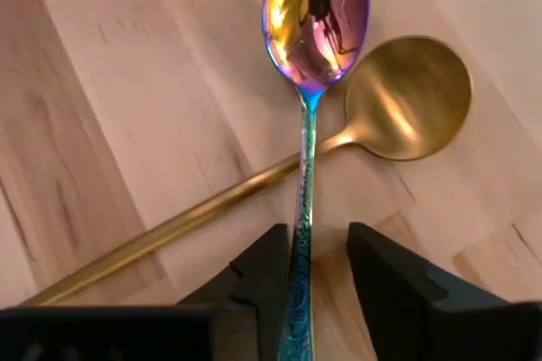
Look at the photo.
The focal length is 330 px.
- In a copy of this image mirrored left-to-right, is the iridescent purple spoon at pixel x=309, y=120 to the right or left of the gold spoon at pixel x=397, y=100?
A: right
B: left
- A
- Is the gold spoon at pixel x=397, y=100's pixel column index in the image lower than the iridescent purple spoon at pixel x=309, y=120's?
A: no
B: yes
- A
